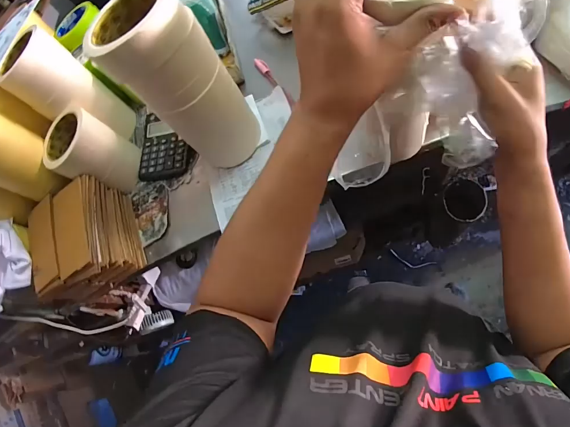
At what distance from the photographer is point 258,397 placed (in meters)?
0.209

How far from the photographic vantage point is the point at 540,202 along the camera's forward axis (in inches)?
9.34

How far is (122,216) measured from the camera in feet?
1.766

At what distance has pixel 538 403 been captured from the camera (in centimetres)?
17.5

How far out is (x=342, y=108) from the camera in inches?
9.61

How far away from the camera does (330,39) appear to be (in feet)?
0.678

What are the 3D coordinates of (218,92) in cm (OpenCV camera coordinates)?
(-8.8, -15.1, 42.1)

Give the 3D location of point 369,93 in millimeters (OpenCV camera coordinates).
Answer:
(56, -85, 233)

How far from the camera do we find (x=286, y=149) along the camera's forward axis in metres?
0.274

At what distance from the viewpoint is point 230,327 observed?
297 mm

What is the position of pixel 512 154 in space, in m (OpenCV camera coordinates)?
(0.173, -0.051, 0.232)

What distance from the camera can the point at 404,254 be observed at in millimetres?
1363
